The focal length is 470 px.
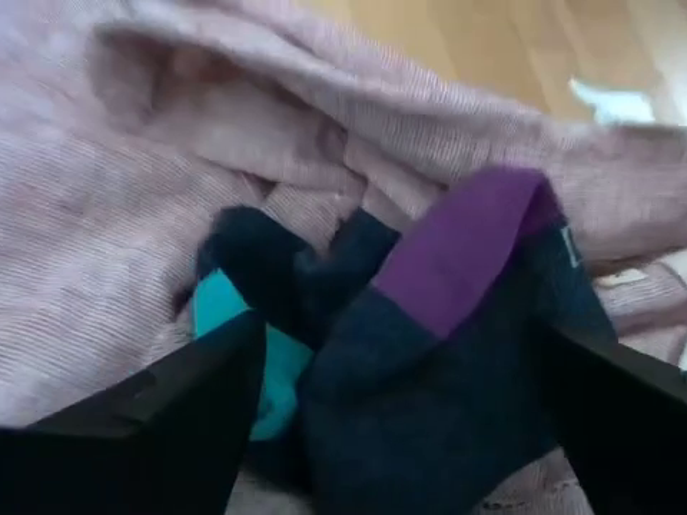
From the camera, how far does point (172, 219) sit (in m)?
0.119

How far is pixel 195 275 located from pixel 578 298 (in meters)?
0.092

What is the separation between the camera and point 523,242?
0.109 m

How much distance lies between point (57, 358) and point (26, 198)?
3.9cm

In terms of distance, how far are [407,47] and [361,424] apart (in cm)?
20.6

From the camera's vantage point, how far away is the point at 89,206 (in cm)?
11.6

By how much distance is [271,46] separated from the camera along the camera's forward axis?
0.432 ft

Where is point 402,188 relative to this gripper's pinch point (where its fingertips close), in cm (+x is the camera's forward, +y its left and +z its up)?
(2.5, -0.3, 3.9)

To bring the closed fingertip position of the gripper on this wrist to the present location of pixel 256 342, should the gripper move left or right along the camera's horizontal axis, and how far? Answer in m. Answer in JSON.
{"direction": "left", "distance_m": 0.032}

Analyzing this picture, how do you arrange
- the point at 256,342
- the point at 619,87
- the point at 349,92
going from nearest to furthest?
1. the point at 256,342
2. the point at 349,92
3. the point at 619,87

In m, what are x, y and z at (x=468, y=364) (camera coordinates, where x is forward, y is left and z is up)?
(0.104, -0.028, -0.024)

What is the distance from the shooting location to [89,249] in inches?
4.43

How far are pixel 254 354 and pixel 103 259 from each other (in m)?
0.047

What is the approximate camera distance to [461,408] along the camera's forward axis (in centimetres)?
10.3

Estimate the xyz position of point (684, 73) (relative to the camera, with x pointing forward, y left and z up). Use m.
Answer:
(0.295, -0.226, 0.121)

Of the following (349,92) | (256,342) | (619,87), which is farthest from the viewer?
(619,87)

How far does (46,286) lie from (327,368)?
6.7 centimetres

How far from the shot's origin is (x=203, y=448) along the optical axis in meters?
0.072

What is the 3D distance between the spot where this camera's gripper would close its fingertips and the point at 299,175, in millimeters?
57

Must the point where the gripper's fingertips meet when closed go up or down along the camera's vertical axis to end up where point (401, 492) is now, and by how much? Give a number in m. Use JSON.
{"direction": "down", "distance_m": 0.033}

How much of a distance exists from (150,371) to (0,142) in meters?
0.080

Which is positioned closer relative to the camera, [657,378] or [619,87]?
[657,378]

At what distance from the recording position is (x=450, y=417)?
0.103 metres

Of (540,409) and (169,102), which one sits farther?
(169,102)

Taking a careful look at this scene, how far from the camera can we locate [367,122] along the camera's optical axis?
130mm

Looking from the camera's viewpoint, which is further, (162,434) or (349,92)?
(349,92)

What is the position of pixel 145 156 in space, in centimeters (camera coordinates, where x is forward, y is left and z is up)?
(12.1, 5.2, 2.6)
